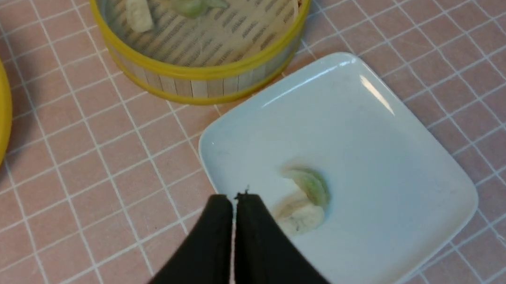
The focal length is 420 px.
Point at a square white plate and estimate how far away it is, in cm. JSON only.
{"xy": [328, 122], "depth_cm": 48.8}
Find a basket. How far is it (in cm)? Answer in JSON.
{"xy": [200, 66], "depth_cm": 48.6}
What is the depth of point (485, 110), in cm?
50.5
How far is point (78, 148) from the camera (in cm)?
47.7
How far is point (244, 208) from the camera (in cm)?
10.5
